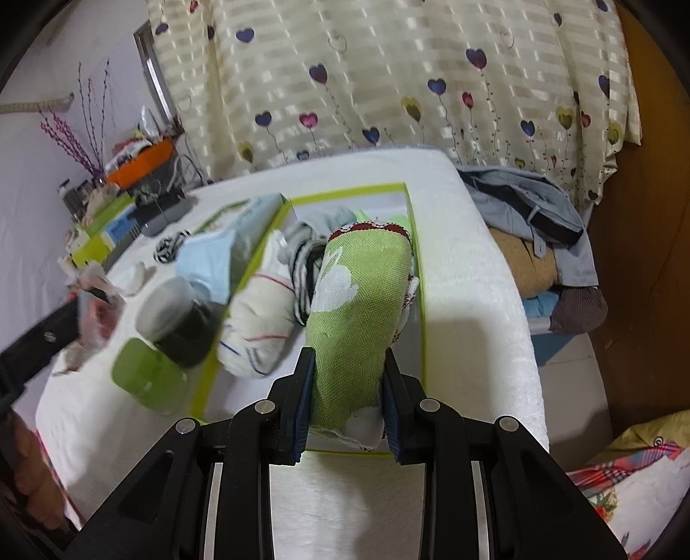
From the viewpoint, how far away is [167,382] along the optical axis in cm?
17.8

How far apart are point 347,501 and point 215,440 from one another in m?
0.106

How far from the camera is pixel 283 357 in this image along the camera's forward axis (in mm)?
194

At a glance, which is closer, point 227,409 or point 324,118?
point 227,409

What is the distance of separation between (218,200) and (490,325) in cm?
55.5

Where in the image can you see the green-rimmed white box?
(416,258)

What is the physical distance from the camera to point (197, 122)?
1.779 feet

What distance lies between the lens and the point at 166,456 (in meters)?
0.049

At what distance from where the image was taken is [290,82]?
1.771 ft

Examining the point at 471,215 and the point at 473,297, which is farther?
the point at 471,215

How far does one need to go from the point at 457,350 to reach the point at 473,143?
685mm

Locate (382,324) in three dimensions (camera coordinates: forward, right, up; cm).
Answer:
(11.0, 1.7, -1.5)

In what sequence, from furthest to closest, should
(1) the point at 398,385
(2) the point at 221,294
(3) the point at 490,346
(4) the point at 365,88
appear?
1. (4) the point at 365,88
2. (2) the point at 221,294
3. (3) the point at 490,346
4. (1) the point at 398,385

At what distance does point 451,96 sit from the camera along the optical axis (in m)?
0.493

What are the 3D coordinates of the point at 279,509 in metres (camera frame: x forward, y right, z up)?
(0.122, -0.040, -0.141)

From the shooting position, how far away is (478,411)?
0.459ft

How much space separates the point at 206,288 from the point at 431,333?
206mm

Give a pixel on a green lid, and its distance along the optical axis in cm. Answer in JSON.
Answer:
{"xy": [146, 374], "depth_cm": 15.9}

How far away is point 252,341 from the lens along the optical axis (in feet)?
0.547

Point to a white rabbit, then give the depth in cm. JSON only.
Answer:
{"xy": [334, 290], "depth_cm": 12.4}
